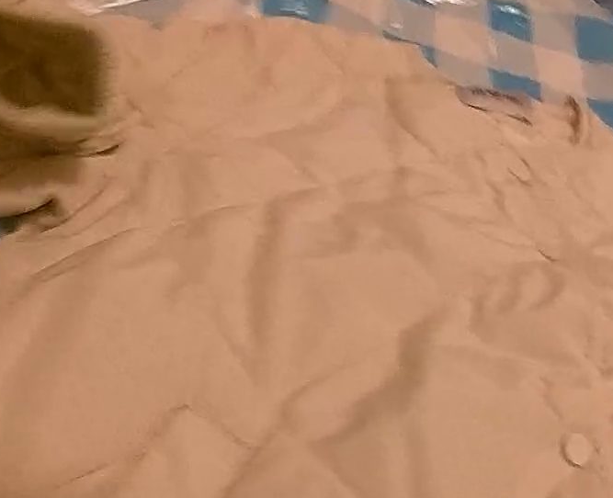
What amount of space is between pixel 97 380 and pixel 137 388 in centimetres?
1.2

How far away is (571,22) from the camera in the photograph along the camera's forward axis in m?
0.534

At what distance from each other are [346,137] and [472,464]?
19.1cm

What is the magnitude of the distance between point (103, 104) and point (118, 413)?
11.4 cm

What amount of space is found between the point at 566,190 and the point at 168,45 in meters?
0.257

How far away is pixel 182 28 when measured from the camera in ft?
1.097

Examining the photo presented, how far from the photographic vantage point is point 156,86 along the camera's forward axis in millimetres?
293

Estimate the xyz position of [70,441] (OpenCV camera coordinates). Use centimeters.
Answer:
(-6.7, 5.3, 14.5)

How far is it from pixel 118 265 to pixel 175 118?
11.8cm

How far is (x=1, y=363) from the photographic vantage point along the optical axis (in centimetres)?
15.9

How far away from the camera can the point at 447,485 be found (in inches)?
6.32

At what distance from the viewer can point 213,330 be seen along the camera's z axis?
7.31 inches

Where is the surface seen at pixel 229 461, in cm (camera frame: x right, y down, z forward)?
(-2.2, 6.0, 15.4)

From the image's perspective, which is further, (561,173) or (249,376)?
(561,173)

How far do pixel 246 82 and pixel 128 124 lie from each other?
0.086 meters

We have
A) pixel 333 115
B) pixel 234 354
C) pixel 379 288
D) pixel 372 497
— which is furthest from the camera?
pixel 333 115

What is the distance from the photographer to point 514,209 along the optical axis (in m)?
0.300

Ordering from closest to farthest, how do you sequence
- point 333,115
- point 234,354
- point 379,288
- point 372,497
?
point 372,497, point 234,354, point 379,288, point 333,115

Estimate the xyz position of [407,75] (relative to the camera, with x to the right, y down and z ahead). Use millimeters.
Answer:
(73, -125, 393)

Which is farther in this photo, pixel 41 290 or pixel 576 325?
pixel 576 325

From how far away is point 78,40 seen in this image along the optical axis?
0.666 ft

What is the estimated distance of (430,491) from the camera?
0.517 ft

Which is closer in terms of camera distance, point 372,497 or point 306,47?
point 372,497
